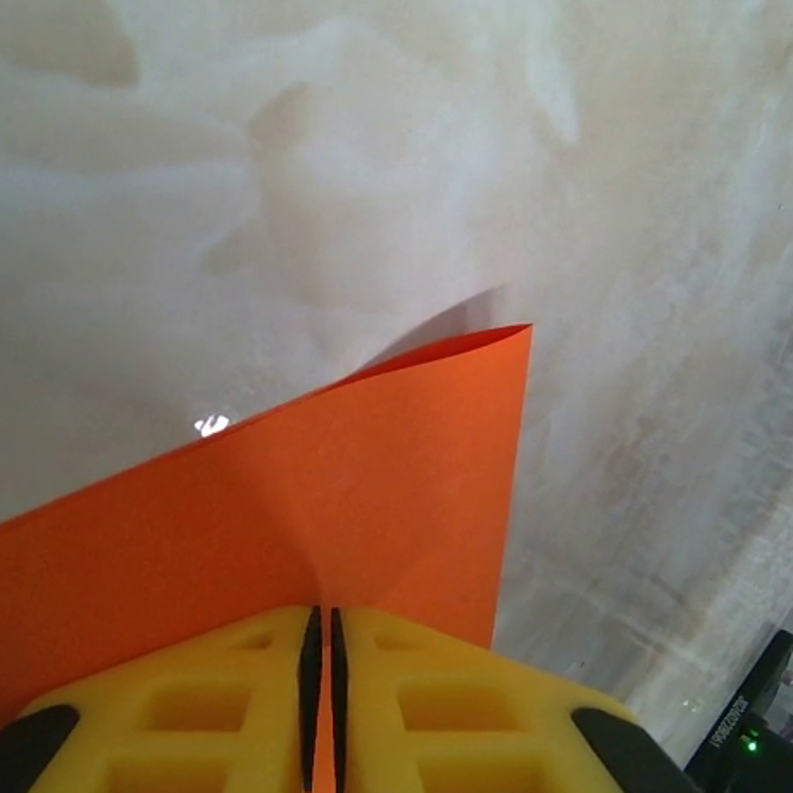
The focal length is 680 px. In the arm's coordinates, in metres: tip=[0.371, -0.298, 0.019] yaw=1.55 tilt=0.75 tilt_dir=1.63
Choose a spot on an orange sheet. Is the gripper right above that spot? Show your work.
Orange sheet: pixel (366, 492)
Going straight down, the gripper lands at: (314, 630)
Error right in the image: about 0.008 m
Error up in the image: about 0.021 m
Image right, in the arm's axes = (cos(yaw), sin(yaw)) = (cos(1.55), sin(1.55)) = (0.021, 1.000)
Image up, in the arm's axes = (-sin(yaw), cos(yaw)) = (-1.000, 0.021)
Move = error right * image right + error up * image up = 0.008 * (0.021, 1.000) + 0.021 * (-1.000, 0.021) = (-0.021, 0.008) m
New position = tip + move = (0.371, -0.298) + (-0.021, 0.008) = (0.350, -0.290) m
Distance to move = sqrt((-0.021)^2 + 0.008^2) = 0.022 m
Lined up (within 0.02 m)? 0.022 >= 0.02, so no
